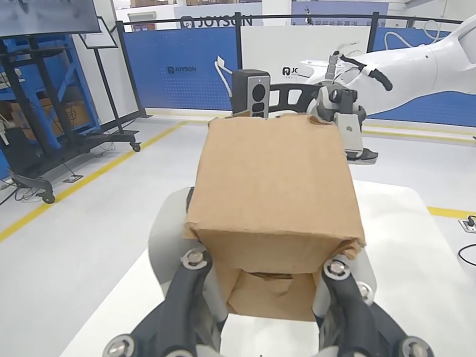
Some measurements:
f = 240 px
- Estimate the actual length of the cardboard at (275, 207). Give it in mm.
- roughly 110 millimeters
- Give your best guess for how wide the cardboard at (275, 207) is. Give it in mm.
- roughly 67 millimeters
